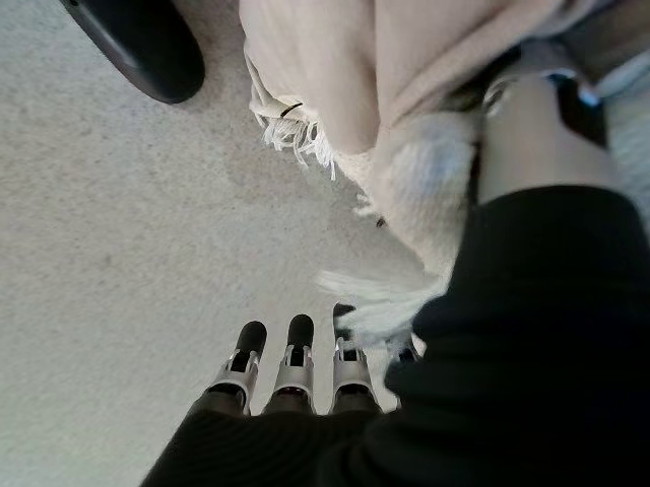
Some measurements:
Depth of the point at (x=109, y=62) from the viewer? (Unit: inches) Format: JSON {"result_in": 10.2}
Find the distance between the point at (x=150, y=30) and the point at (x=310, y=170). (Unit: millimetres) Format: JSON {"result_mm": 159}
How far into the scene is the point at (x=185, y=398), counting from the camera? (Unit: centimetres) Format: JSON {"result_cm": 41.3}
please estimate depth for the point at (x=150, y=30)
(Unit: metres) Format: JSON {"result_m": 0.228}
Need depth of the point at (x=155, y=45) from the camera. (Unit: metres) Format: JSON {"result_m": 0.233}
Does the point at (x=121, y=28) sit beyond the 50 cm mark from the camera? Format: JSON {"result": false}
